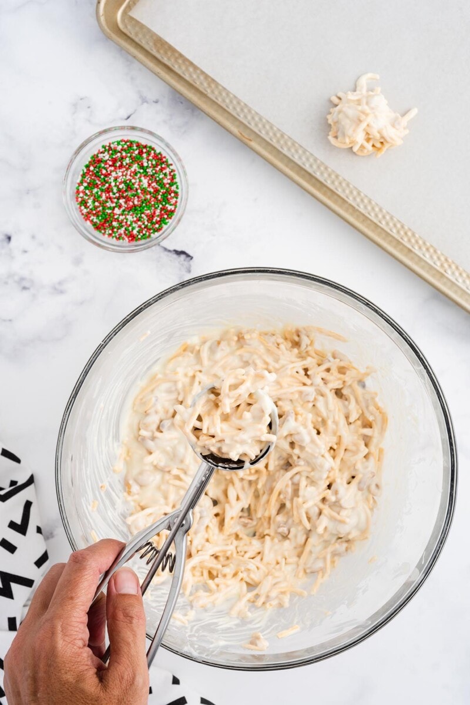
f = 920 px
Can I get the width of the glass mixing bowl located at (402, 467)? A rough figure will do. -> 0.25 metres
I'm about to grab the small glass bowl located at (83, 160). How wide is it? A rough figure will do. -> 0.09 metres
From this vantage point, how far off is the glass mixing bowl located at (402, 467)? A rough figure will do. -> 0.59 metres
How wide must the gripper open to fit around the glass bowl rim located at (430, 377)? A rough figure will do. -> 0.24 metres
